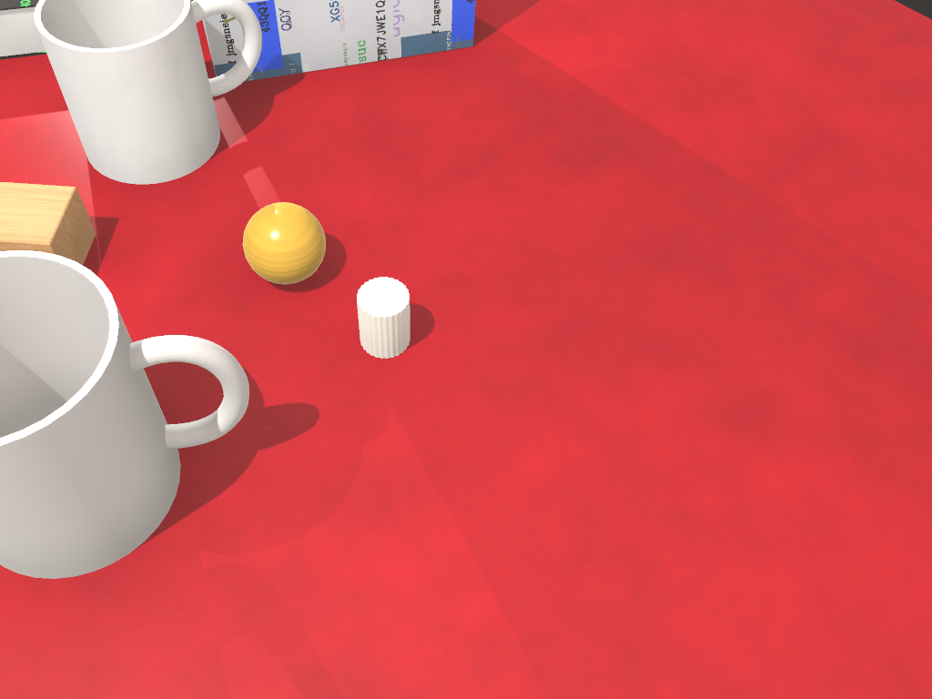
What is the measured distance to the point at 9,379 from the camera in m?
0.36

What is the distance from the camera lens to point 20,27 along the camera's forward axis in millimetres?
529

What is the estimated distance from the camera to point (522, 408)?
40.5 cm

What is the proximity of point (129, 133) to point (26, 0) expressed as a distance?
0.481 ft

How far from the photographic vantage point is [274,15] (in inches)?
20.01

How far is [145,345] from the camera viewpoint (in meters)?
0.31

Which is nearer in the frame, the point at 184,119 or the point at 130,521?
the point at 130,521

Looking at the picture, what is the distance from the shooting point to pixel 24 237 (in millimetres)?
409

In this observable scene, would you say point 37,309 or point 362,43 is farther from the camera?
point 362,43

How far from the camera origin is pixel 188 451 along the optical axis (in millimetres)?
384

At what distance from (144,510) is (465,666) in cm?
13.9

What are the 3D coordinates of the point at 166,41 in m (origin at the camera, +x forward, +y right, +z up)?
(0.426, -0.145, 0.149)

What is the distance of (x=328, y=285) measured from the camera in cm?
44.4

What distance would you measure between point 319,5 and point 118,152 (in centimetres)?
14.5

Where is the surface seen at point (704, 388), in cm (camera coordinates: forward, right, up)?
(41.6, 11.2, -1.8)

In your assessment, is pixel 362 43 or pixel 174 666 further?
pixel 362 43

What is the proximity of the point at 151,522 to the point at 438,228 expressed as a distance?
20.9 cm
